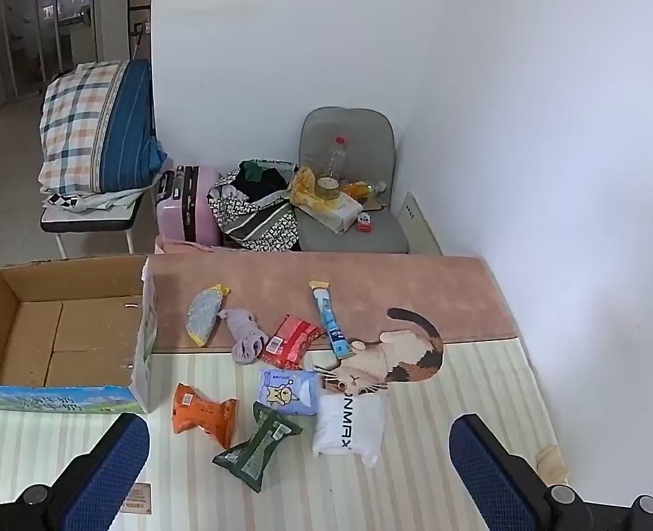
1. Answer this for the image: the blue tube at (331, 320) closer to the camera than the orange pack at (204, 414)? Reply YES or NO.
NO
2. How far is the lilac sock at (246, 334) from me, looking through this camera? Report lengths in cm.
I'd estimate 61.4 cm.
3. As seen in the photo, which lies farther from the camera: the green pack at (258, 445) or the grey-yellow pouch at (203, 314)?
The grey-yellow pouch is further away.
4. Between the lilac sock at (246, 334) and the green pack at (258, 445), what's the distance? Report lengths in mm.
Roughly 202 mm in a straight line.
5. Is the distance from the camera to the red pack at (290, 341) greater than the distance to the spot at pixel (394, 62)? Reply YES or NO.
NO
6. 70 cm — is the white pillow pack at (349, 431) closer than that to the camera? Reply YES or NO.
YES
